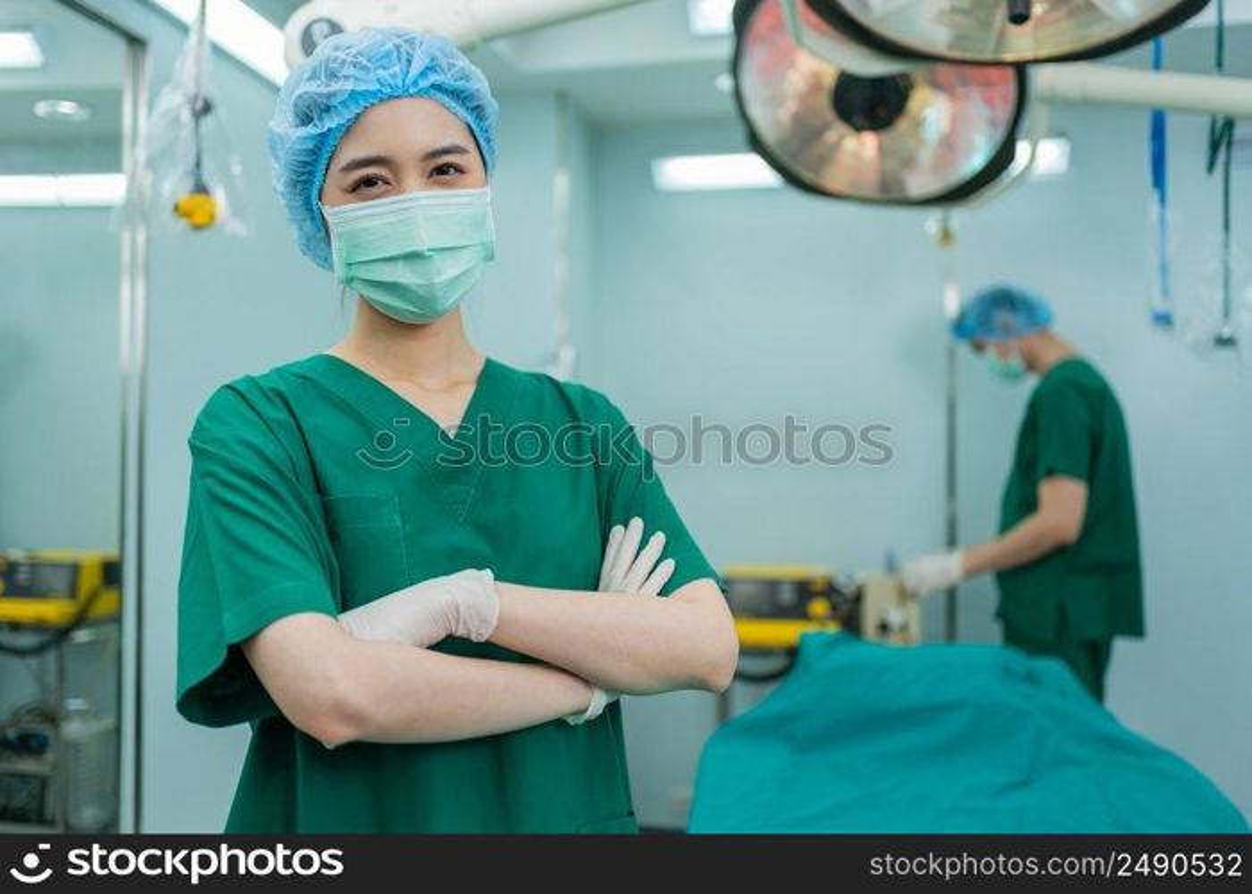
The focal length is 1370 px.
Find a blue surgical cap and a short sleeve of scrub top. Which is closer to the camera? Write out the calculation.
Blue surgical cap: pixel (353, 93), depth ≈ 117.4 cm
Short sleeve of scrub top: pixel (242, 558), depth ≈ 106.7 cm
Compare the depths: 106.7 < 117.4
Closer to the camera: short sleeve of scrub top
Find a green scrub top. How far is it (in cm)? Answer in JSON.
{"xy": [381, 531], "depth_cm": 116.2}
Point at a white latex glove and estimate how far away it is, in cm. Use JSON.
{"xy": [626, 581], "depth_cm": 120.8}
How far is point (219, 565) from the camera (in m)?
1.075
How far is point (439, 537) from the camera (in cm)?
118.0
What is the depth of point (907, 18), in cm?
117.7
